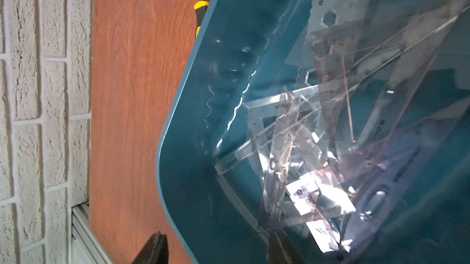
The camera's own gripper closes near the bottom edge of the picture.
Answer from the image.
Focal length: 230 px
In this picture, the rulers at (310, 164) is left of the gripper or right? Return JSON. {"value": "right"}
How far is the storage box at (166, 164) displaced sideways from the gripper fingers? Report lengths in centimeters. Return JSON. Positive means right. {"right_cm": -4.8}
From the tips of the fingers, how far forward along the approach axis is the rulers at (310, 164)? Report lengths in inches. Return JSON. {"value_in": 2.9}
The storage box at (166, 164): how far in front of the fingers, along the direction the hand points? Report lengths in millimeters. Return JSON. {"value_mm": 95}
